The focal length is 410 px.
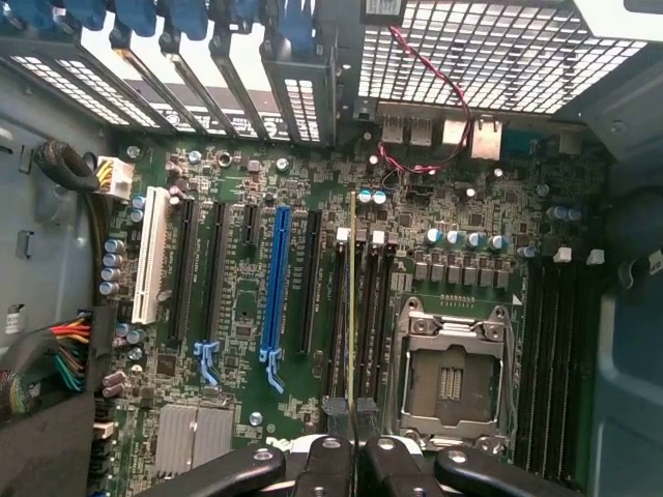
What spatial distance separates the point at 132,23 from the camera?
15.5 cm

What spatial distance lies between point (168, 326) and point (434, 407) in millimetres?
179

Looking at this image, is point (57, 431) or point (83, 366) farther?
point (83, 366)

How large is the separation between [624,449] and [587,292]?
92 mm

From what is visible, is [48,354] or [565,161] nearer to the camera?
[48,354]

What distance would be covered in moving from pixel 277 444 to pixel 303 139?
19.6cm

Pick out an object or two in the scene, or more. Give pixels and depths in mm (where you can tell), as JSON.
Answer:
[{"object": "thin green ram stick", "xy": [352, 300]}, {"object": "green motherboard", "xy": [239, 312], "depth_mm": 265}]

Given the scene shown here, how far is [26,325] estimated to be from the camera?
0.216m

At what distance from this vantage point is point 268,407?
0.262 metres

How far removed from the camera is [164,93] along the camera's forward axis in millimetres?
205

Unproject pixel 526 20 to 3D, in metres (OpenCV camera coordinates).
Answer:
(0.072, -0.086, 0.148)

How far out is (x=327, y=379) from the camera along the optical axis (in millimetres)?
260

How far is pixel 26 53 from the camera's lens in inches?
6.82

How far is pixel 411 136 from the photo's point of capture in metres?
0.253

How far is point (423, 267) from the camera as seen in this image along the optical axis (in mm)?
258

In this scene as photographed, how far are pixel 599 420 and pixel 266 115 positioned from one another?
0.894 feet

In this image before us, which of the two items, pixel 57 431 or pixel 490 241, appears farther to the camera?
pixel 490 241

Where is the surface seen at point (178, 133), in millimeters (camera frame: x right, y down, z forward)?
(-101, -80, 269)
